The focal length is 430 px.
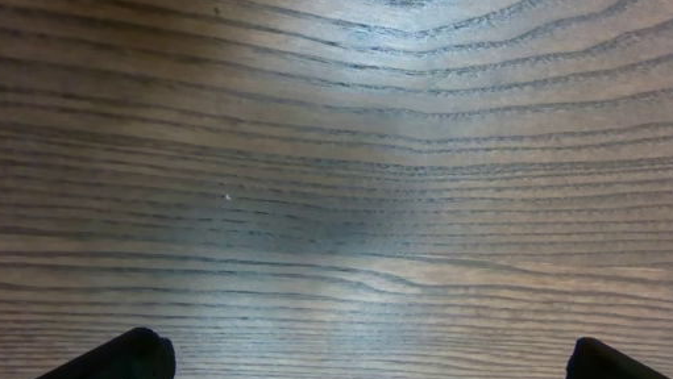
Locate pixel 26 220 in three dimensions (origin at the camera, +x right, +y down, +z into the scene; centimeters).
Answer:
(-10.8, 1.1, 15.6)

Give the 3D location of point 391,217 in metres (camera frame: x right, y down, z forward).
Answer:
(0.023, 0.011, 0.172)

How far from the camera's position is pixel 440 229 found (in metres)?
0.176

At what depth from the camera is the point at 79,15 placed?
13.5 centimetres

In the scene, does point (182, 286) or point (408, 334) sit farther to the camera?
point (408, 334)

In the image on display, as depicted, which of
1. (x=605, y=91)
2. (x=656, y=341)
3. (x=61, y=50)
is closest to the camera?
(x=61, y=50)

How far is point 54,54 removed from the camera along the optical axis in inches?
5.44

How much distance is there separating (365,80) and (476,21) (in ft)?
0.143

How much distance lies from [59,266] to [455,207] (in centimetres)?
15.3

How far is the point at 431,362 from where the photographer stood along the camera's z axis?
0.203m

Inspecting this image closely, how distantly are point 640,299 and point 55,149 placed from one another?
264 millimetres

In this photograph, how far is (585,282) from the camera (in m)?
0.196

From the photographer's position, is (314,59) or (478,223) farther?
(478,223)

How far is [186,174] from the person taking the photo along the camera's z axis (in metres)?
0.156

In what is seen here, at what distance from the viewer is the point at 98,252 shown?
16.3cm

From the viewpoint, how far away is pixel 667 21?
154mm

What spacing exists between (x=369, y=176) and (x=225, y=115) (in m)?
0.056

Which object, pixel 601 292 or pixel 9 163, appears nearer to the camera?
pixel 9 163

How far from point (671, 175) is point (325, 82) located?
15.8 cm

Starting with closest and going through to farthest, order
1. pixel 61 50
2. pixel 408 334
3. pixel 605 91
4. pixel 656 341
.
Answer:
pixel 61 50, pixel 605 91, pixel 408 334, pixel 656 341

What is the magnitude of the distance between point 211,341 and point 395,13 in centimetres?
14.9

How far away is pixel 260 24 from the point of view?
141 millimetres

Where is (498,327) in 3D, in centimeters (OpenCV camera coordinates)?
(7.9, 6.7, 20.0)
